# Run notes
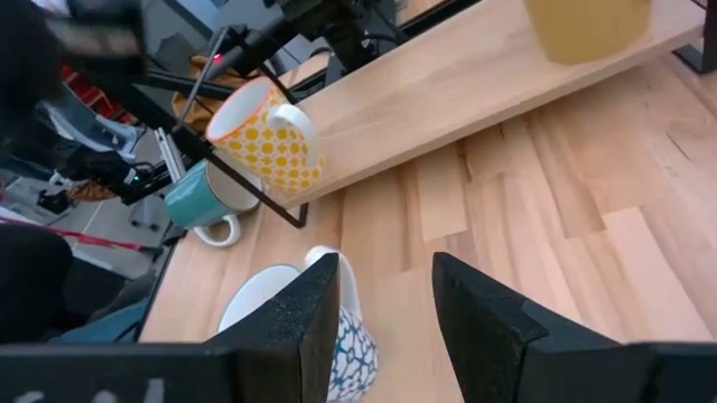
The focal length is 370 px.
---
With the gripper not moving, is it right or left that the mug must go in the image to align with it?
right
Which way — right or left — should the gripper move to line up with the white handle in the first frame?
left
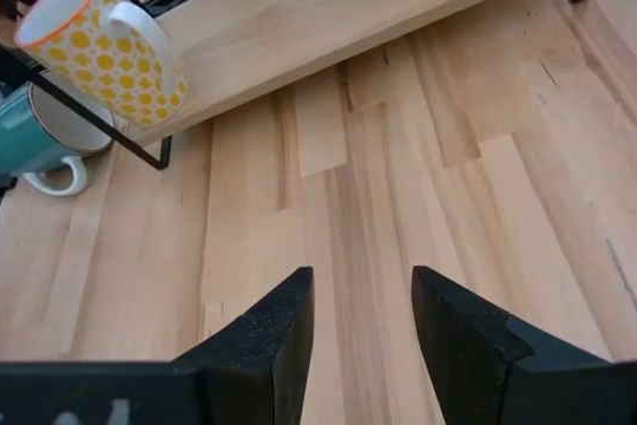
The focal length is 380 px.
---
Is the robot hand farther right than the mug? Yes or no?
yes
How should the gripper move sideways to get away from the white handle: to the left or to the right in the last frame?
right
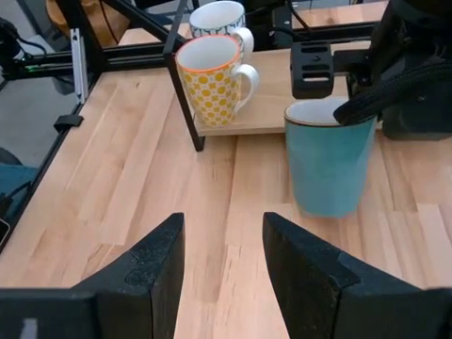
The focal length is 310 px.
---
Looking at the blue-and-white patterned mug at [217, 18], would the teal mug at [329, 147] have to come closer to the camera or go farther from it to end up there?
farther
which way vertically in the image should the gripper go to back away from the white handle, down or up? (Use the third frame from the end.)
down
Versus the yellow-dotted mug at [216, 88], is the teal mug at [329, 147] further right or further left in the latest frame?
right
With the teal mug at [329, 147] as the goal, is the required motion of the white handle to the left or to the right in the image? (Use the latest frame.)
right
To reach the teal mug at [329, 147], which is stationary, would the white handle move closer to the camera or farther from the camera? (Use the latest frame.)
closer
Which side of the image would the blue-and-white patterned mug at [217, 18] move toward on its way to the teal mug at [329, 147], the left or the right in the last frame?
right
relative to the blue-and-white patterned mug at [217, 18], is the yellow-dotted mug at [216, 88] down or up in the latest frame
down
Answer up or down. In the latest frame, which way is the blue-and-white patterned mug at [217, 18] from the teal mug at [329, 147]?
up
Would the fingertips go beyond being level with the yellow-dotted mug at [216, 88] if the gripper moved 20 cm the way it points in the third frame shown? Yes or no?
no
